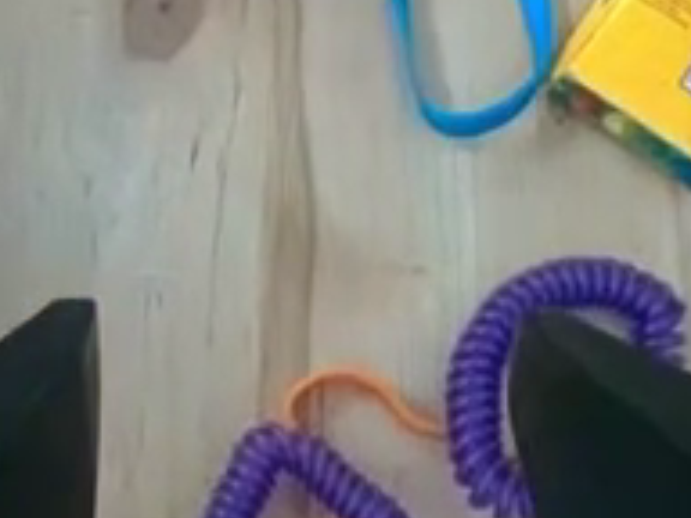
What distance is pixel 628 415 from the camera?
8.8 cm

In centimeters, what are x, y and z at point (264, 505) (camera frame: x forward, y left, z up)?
(22.2, 1.6, -4.6)

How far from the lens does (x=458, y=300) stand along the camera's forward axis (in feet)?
0.792

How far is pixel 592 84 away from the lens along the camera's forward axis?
0.245 metres

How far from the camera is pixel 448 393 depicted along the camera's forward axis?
0.227 metres

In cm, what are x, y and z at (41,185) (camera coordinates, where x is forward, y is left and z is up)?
(22.8, 6.1, 1.5)

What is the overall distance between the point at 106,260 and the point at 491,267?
0.078m

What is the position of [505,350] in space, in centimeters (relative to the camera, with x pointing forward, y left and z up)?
(23.0, -3.0, -1.7)

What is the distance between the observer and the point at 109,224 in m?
0.229

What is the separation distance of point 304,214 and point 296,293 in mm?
17

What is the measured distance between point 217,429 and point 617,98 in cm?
10.5

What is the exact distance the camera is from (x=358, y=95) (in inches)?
9.74

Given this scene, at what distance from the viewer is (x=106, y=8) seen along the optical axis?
240 millimetres

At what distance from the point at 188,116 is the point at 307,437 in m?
0.070

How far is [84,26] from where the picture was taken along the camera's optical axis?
238 mm

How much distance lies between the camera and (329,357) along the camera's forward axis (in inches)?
9.16

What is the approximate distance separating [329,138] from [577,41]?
0.185 feet
